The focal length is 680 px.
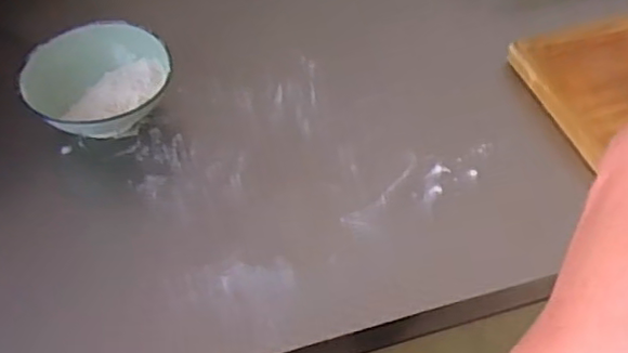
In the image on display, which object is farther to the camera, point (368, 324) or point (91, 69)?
point (91, 69)

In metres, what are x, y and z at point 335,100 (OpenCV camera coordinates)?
(0.024, -0.088, 0.789)

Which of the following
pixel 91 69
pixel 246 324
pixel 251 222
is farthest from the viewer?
pixel 91 69

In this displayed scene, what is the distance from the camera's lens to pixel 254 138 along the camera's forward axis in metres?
0.758

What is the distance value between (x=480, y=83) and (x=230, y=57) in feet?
0.986

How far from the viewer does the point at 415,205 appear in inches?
27.21

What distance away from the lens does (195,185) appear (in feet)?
2.329

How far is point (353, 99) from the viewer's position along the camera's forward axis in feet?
2.588

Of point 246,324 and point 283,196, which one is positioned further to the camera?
point 283,196

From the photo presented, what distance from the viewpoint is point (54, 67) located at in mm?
750

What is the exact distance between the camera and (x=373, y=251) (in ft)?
2.145

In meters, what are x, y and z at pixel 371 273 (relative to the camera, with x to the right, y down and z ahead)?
(0.054, 0.090, 0.637)

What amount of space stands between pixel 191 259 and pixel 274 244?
0.085 meters

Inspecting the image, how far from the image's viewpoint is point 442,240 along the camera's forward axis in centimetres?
67.0

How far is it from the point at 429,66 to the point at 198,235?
0.358 metres

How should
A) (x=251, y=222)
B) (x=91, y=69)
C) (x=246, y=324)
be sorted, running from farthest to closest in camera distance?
(x=91, y=69)
(x=251, y=222)
(x=246, y=324)

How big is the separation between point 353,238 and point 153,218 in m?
0.208

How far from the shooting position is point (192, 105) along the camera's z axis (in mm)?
781

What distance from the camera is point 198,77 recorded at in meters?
0.808

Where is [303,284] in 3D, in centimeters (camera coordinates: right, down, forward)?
(-1.0, 9.9, 62.9)

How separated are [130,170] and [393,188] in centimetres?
28.0

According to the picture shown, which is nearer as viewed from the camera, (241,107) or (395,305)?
(395,305)

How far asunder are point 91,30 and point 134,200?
0.660 feet
